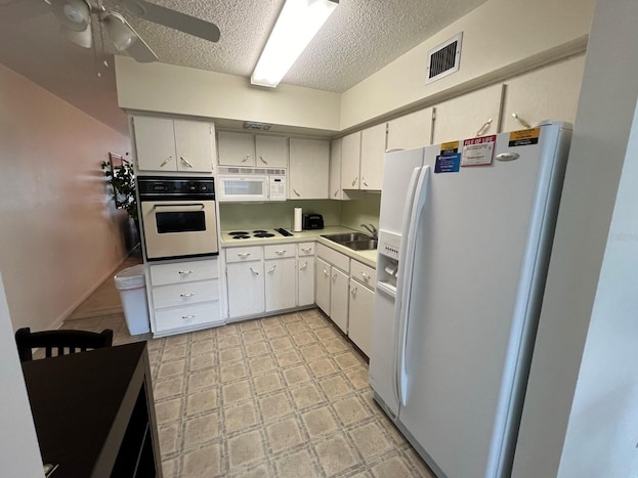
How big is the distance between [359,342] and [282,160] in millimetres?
2135

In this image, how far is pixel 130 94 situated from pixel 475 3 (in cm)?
247

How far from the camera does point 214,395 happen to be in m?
2.00

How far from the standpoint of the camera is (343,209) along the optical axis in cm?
376

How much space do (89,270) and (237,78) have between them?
11.0 ft

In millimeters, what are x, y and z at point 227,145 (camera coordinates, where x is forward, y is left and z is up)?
(2959, 990, 1014)

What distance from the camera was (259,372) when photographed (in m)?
2.24

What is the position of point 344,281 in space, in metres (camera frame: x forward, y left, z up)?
(2.56, -0.24, -0.40)

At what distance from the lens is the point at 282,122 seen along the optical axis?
8.86ft

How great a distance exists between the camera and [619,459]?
1250 mm

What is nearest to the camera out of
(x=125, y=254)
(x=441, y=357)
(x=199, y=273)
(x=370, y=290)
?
(x=441, y=357)

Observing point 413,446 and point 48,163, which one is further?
point 48,163

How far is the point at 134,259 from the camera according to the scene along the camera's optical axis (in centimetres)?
561

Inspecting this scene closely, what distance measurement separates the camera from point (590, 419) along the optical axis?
40.6 inches

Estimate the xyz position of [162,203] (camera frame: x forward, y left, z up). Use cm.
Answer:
(246, 141, 32)

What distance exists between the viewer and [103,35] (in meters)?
1.77

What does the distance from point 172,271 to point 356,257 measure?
1765mm

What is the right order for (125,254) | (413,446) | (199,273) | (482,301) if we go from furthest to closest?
1. (125,254)
2. (199,273)
3. (413,446)
4. (482,301)

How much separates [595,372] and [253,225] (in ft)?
10.2

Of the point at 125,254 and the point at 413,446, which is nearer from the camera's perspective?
the point at 413,446

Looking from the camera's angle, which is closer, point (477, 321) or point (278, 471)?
point (477, 321)

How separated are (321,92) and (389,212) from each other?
1844 millimetres

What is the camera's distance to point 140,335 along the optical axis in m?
2.76
